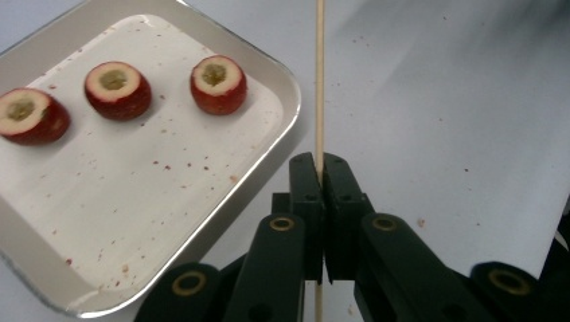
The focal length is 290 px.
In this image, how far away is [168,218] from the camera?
14.1 cm

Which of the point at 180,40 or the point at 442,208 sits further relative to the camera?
the point at 180,40

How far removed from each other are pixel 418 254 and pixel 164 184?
0.412ft

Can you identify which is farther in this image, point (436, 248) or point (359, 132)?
point (359, 132)

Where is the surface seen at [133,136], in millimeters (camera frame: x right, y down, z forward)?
(-81, -13, 157)

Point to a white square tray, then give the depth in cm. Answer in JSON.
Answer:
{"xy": [41, 247], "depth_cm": 13.2}

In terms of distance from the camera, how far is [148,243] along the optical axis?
0.137 m

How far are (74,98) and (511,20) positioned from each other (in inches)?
11.56

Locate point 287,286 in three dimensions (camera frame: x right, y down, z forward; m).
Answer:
(0.001, 0.022, 0.052)

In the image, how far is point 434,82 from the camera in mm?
183

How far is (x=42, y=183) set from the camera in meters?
0.146

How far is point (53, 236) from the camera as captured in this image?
13.6 cm

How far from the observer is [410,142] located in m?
0.166

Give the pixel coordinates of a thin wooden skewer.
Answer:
(320, 81)

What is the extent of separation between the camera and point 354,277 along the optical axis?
0.076m

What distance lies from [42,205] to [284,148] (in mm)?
124

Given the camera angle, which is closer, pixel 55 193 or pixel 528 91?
pixel 55 193

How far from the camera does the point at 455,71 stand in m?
0.187

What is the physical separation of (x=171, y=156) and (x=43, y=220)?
0.066 meters
